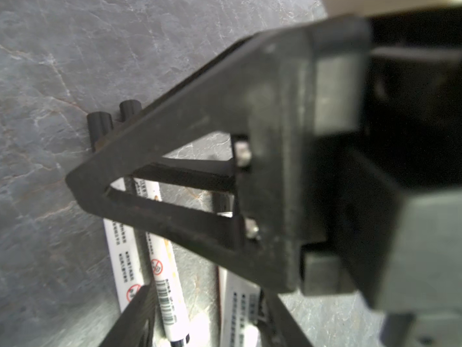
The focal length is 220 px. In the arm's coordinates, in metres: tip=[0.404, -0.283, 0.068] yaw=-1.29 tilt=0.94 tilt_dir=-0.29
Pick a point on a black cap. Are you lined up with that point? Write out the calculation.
Black cap: at (179, 344)
Where the gripper would land if lowered straight down: (199, 299)
Error right in the picture: about 0.014 m (measured parallel to the ground, though from here the point appears left of the landing spot)
Error up in the picture: about -0.030 m
Picture right, in the arm's axes = (cos(yaw), sin(yaw)) = (cos(-1.29), sin(-1.29)) = (0.277, -0.961)
Picture up, in the arm's axes = (-sin(yaw), cos(yaw)) = (0.961, 0.277)
Move = error right * picture right + error up * picture up = 0.014 * (0.277, -0.961) + (-0.030) * (0.961, 0.277) = (-0.025, -0.022) m
New position = tip + move = (0.404, -0.283) + (-0.025, -0.022) = (0.379, -0.305) m
Length of the move = sqrt((-0.025)^2 + (-0.022)^2) = 0.033 m
Lined up (within 0.02 m)? 0.033 >= 0.02, so no
